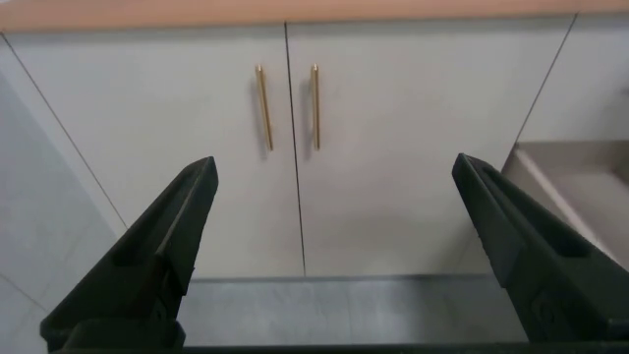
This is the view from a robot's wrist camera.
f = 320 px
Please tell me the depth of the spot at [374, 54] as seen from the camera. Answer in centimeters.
roughly 43.6 cm
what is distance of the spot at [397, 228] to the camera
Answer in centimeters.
roughly 70.1 cm
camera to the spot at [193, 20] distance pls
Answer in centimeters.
roughly 39.5 cm
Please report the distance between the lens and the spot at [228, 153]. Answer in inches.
roughly 21.7 in
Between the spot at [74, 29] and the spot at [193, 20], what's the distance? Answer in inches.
roughly 6.4 in
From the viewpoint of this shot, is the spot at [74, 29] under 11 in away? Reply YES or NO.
NO
